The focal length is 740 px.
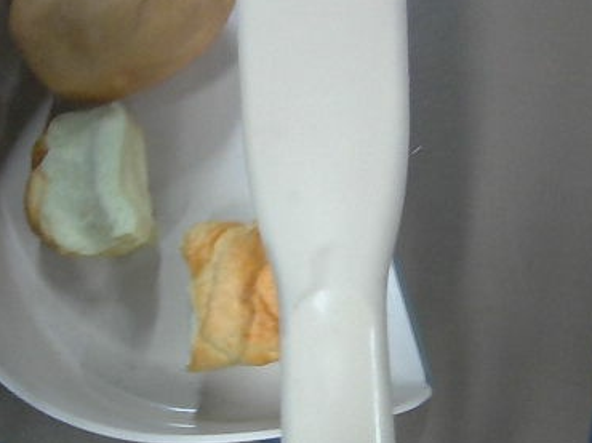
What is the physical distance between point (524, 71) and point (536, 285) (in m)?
0.094

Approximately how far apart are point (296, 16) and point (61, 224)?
0.512 feet

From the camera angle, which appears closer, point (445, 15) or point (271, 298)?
point (271, 298)

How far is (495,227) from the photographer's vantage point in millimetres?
314

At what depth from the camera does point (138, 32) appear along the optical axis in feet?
0.946

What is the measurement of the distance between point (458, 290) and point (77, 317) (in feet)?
0.523

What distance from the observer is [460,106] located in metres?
0.327

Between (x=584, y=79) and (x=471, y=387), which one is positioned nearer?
(x=471, y=387)

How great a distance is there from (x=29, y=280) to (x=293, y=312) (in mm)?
190

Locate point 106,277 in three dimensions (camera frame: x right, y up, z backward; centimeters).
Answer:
(-8.0, -2.4, -31.4)

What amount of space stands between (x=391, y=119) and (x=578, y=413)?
7.26 inches

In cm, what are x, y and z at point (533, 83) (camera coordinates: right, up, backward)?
(10.2, 5.9, -32.8)

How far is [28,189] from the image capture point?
301 millimetres

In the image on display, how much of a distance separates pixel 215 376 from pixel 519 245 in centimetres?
13.7

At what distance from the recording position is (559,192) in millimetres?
317

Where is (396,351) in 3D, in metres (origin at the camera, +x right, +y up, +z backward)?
(0.041, -0.053, -0.302)

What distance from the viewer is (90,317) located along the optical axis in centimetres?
30.9

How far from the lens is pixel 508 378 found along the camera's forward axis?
29.9cm

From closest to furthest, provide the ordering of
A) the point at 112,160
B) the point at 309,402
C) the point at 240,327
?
1. the point at 309,402
2. the point at 240,327
3. the point at 112,160

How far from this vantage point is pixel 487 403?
297 mm

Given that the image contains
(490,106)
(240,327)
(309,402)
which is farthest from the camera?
(490,106)

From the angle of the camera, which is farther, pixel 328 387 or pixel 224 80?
pixel 224 80

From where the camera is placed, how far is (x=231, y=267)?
0.269 meters
